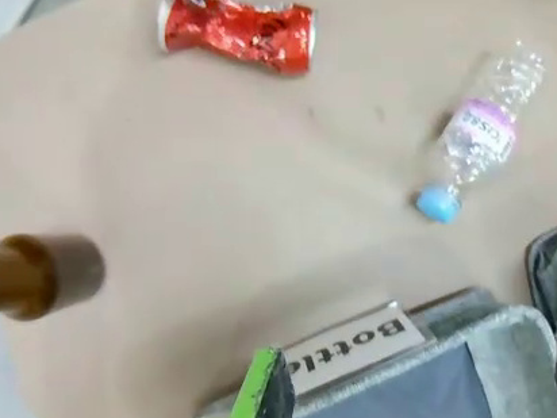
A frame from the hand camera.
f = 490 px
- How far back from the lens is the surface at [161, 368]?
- roughly 15.0 in
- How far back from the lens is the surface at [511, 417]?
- roughly 14.9 in
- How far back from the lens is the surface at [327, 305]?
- roughly 15.3 in
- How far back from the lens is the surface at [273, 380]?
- roughly 4.9 in
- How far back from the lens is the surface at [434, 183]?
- roughly 15.7 in
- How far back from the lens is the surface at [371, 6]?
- roughly 15.9 in
